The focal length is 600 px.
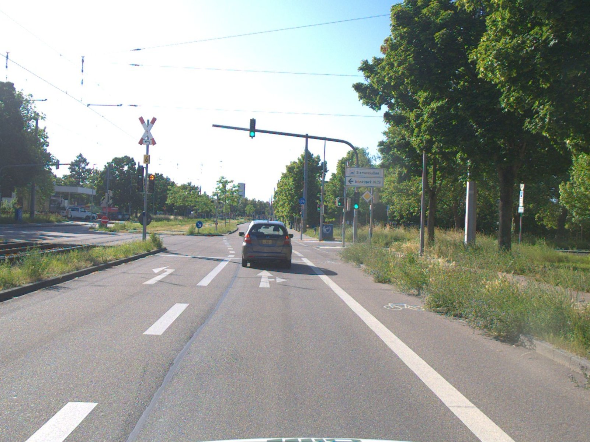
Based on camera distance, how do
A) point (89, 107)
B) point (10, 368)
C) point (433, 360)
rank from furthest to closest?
point (89, 107) → point (433, 360) → point (10, 368)

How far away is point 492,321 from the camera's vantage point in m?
8.27

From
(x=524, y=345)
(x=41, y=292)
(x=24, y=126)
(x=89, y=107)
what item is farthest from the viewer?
(x=24, y=126)

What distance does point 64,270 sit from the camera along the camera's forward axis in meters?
14.4

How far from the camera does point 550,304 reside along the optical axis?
303 inches

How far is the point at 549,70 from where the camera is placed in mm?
11234

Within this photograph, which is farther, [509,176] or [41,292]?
[509,176]

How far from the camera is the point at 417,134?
2399 cm

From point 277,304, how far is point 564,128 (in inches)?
285

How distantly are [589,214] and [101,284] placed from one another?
2678 cm

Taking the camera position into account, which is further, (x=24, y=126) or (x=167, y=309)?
(x=24, y=126)

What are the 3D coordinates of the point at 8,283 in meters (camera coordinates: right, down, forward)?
(-5.64, 1.18, 11.59)

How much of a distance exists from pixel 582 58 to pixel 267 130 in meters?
18.9

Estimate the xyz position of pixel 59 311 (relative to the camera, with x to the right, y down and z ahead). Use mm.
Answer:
(-3764, 1381, 9440)

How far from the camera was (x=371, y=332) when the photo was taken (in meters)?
8.44

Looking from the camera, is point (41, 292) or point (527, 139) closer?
point (41, 292)

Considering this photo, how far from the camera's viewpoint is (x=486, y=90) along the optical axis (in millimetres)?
18290

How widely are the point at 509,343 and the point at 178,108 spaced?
19.1 m

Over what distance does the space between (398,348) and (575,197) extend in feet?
90.8

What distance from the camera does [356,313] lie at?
1026cm

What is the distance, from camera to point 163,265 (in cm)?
1896

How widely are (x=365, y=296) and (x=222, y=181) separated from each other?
58313mm

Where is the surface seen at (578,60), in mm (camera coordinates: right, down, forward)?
(4927, -2663, 10450)
